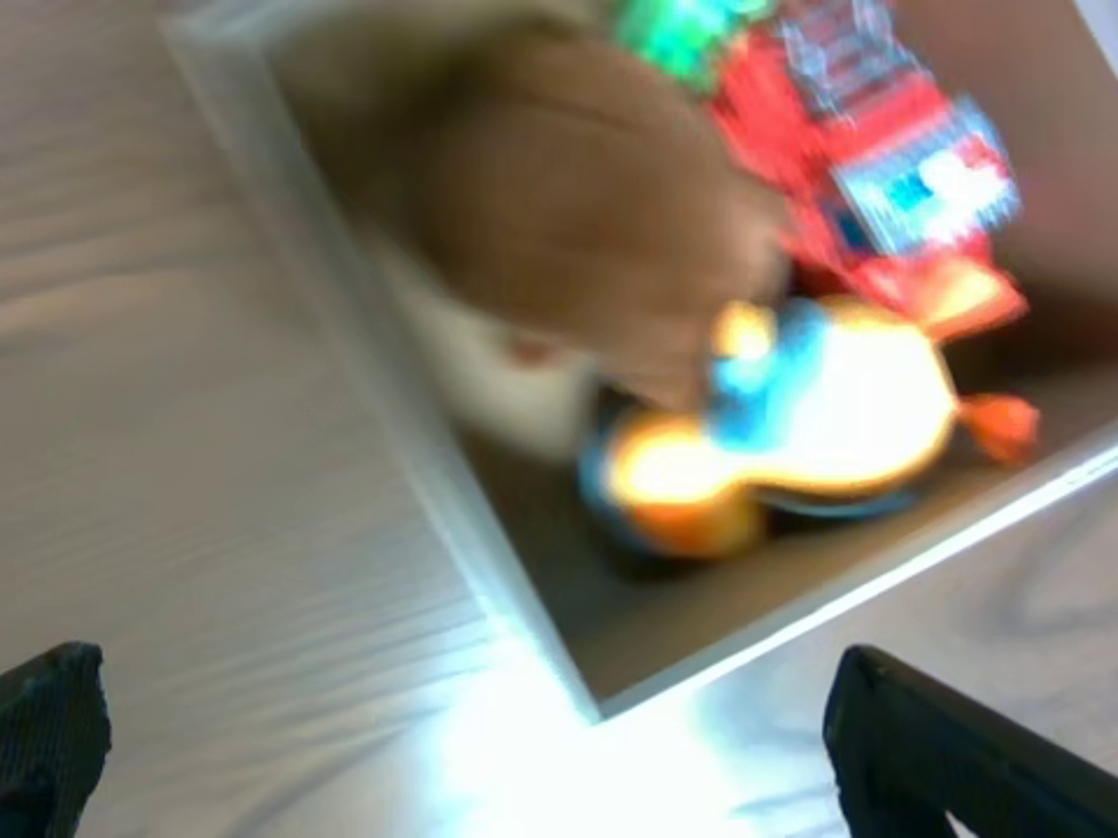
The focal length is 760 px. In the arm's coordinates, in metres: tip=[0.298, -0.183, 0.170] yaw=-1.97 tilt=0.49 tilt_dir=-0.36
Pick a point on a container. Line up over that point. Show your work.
Container: at (1067, 68)
Where the gripper would land: (465, 529)
Offset right in the picture ≈ 0.147 m
Offset up in the picture ≈ 0.124 m
Picture right, in the arm's axes = (cos(yaw), sin(yaw)) = (cos(-1.97), sin(-1.97)) = (-0.389, -0.921)
Picture up, in the arm's axes = (-sin(yaw), cos(yaw)) = (0.921, -0.389)
Move = offset right × picture right + offset up × picture up = 0.147 × (-0.389, -0.921) + 0.124 × (0.921, -0.389) = (0.057, -0.184) m
Target = tip + move = (0.298, -0.183) + (0.057, -0.184) = (0.355, -0.367) m
Distance to move = √(0.057² + (-0.184)²) = 0.193 m
Lined up already (within 0.02 m)? 0.193 ≥ 0.02, so no
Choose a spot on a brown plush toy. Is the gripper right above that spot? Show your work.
Brown plush toy: at (529, 152)
Where the gripper would land: (465, 529)
Offset right in the picture ≈ 0.017 m
Offset up in the picture ≈ 0.107 m
Picture right, in the arm's axes = (cos(yaw), sin(yaw)) = (cos(-1.97), sin(-1.97)) = (-0.389, -0.921)
Picture up, in the arm's axes = (-sin(yaw), cos(yaw)) = (0.921, -0.389)
Move = offset right × picture right + offset up × picture up = 0.017 × (-0.389, -0.921) + 0.107 × (0.921, -0.389) = (0.092, -0.057) m
Target = tip + move = (0.298, -0.183) + (0.092, -0.057) = (0.390, -0.240) m
Distance to move = √(0.092² + (-0.057)²) = 0.108 m
Lined up (within 0.02 m)? 0.108 ≥ 0.02, so no
